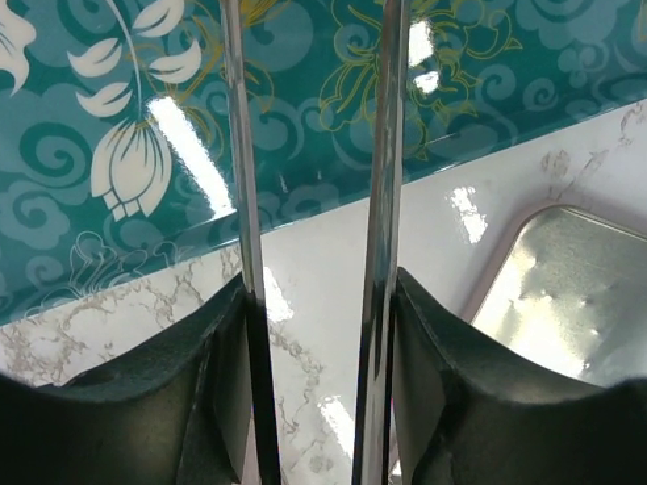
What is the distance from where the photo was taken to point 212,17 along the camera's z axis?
0.183 m

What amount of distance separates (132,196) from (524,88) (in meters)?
0.164

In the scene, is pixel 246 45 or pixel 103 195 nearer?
pixel 246 45

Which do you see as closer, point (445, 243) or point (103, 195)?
point (103, 195)

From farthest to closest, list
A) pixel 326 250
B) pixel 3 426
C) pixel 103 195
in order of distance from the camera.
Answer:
pixel 326 250 → pixel 103 195 → pixel 3 426

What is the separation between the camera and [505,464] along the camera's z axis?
54 mm

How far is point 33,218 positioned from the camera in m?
0.211

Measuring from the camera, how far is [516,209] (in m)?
0.227

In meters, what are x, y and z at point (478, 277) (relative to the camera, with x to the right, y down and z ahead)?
(0.072, 0.016, 0.240)

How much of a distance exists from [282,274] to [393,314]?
12.0 centimetres

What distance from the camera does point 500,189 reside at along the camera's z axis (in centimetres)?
22.3

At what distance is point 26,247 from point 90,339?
0.052 metres

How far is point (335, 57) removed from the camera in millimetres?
191

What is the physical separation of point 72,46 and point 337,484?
251mm

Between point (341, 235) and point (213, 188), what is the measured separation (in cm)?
5.8

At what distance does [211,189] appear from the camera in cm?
21.1

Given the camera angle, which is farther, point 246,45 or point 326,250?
point 326,250

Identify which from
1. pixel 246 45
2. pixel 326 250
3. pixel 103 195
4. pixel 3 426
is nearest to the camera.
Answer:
pixel 3 426

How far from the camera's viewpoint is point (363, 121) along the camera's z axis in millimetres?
203

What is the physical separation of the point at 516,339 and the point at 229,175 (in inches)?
6.28

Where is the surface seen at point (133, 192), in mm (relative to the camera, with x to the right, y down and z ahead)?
(-77, -20, 209)

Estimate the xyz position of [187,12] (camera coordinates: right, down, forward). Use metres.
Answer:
(-0.049, -0.083, 0.181)

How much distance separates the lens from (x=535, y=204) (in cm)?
22.6
